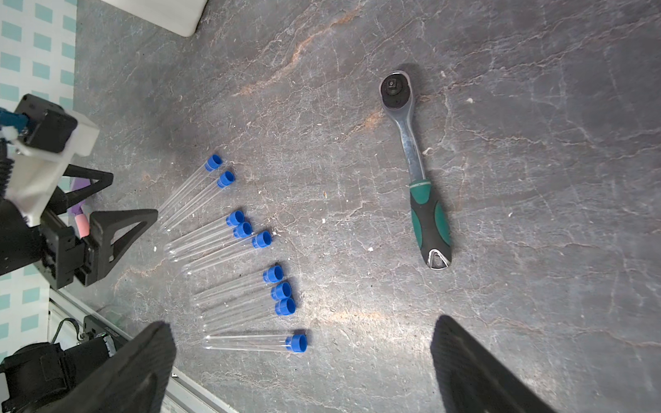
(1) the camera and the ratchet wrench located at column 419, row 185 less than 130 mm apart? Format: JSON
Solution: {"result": false}
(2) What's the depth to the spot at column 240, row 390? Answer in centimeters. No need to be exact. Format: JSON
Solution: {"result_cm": 35}
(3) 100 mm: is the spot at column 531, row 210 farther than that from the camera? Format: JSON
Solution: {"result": true}
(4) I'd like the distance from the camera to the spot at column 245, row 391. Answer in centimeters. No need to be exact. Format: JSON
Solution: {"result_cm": 34}
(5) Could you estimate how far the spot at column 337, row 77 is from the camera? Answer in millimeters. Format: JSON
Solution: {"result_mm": 272}
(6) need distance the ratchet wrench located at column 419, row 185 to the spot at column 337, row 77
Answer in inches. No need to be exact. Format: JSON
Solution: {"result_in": 5}
